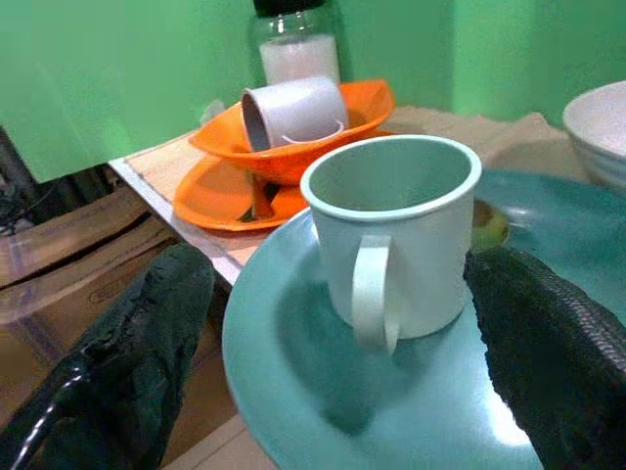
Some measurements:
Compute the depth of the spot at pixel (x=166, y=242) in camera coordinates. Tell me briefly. The distance between the lens and the spot at pixel (x=166, y=242) is 0.643 m.
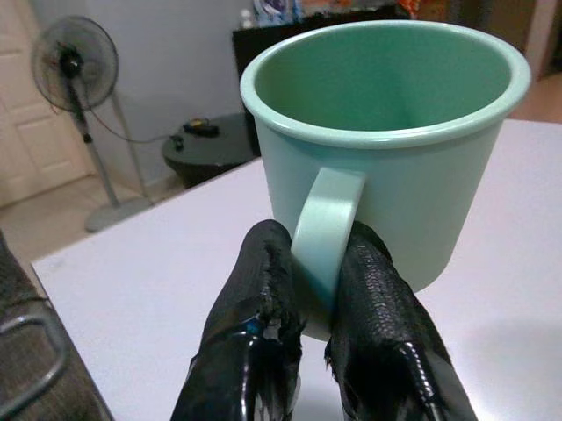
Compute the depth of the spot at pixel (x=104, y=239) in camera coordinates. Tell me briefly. The distance between the lens and the spot at pixel (x=104, y=239) is 0.439 m.
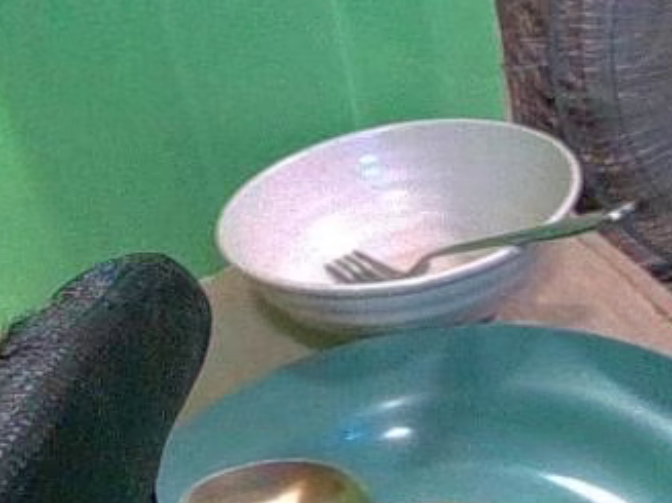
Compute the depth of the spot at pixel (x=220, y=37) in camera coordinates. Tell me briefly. The distance between the lens and the spot at pixel (x=220, y=37) is 0.411 m.
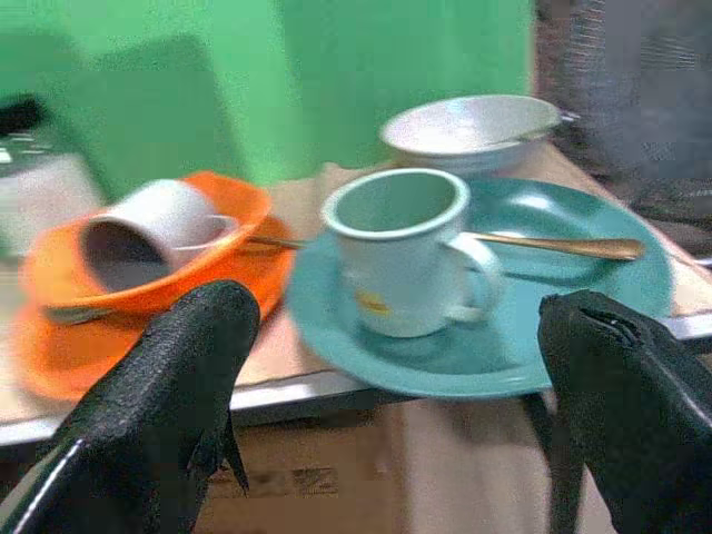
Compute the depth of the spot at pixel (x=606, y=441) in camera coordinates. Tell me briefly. The distance between the lens and the spot at pixel (x=606, y=441) is 0.074 m.
